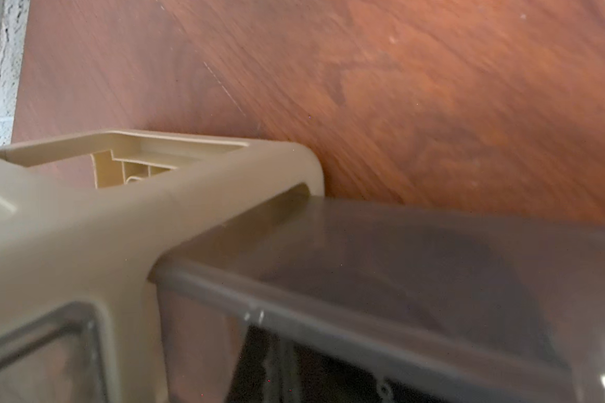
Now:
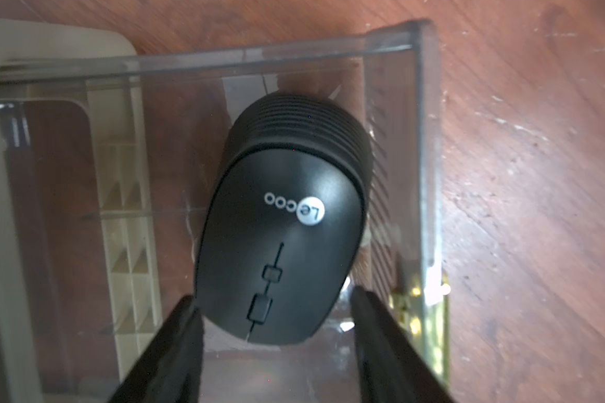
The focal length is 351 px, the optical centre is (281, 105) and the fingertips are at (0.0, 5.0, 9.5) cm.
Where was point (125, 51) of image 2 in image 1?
[306, 172]
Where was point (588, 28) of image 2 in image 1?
out of view
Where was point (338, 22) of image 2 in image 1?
out of view
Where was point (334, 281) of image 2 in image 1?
out of view
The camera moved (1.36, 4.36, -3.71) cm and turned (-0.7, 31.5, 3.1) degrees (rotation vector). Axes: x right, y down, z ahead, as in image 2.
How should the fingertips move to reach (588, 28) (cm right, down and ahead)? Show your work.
In image 1: out of view, so can't triangulate
Depth by eye ≈ 14.5 cm
Right of the camera ≈ 12.7 cm
Down from the camera ≈ -3.0 cm
From the fingertips = (right, down, depth) - fingertips = (12.7, -3.0, 14.5) - (0.0, 5.0, 9.5) = (12.7, -8.0, 5.0) cm
Would closing now pinch that exact spot? no
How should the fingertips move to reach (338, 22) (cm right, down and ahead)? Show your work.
In image 1: out of view, so can't triangulate
Depth by eye ≈ 15.4 cm
Right of the camera = (x - centre x) · depth / focal length = (338 - 281) · 15.4 / 351 = 2.5 cm
Down from the camera = (y - centre y) · depth / focal length = (22 - 105) · 15.4 / 351 = -3.6 cm
From the fingertips = (right, down, depth) - fingertips = (2.5, -3.6, 15.4) - (0.0, 5.0, 9.5) = (2.5, -8.6, 5.9) cm
Would closing now pinch that exact spot? no
